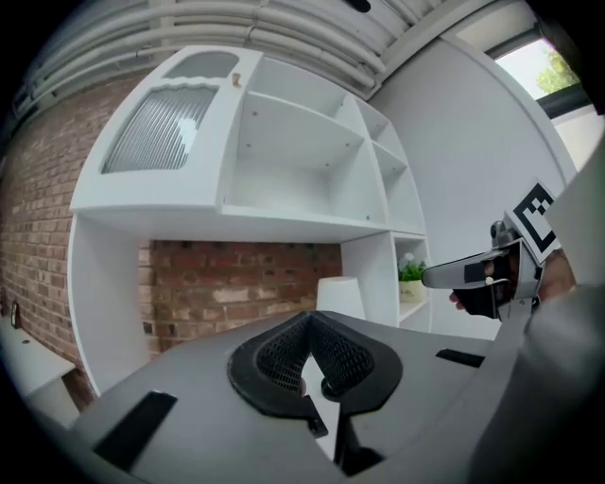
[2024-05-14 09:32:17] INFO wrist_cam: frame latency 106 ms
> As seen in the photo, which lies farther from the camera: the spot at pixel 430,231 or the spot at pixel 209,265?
the spot at pixel 430,231
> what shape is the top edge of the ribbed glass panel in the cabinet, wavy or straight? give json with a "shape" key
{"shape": "wavy"}
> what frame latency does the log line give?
106 ms
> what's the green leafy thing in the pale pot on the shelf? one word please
plant
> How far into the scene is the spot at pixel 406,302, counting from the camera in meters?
0.440 m
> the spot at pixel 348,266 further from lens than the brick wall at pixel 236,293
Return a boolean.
true
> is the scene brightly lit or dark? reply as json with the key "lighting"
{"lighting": "bright"}
